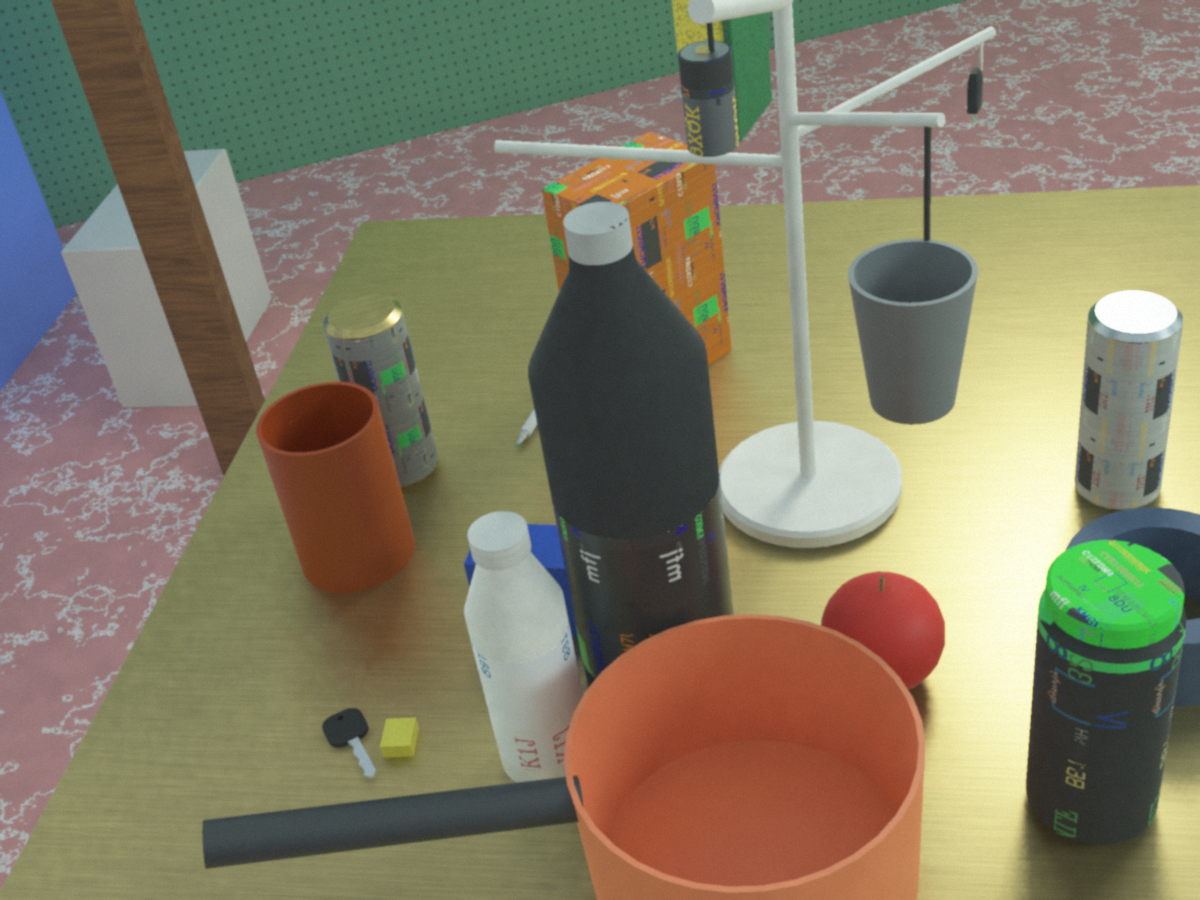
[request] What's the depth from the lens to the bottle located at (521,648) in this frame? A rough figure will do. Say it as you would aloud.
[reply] seventy-five centimetres
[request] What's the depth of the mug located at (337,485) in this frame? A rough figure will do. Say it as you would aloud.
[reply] ninety-one centimetres
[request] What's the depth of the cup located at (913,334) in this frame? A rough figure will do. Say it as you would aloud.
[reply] seventy-seven centimetres
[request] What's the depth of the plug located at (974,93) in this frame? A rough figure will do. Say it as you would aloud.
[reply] eighty-eight centimetres
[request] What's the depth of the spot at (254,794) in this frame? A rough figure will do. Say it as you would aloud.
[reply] eighty-four centimetres
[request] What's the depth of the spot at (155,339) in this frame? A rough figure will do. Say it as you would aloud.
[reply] two hundred seventy-four centimetres
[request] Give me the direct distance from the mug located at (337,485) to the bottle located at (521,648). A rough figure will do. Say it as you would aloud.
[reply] twenty-two centimetres
